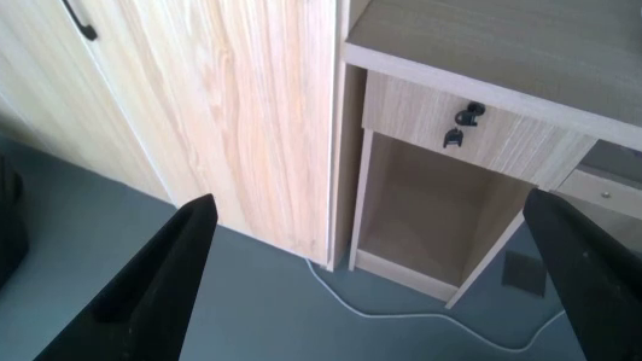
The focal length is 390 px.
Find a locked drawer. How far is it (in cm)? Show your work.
Pixel: (513, 144)
Edge pixels: (365, 97), (574, 165)
Size in pixels = sqrt((574 - 365)^2 + (165 - 97)^2) = 220 px
Actual size ≈ 28.5 cm
Depth = focal length * actual size / size in pixels = 390 * 28.5 / 220 = 50.5 cm
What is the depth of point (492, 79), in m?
0.444
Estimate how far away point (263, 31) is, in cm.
49.1
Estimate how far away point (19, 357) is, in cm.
95.4
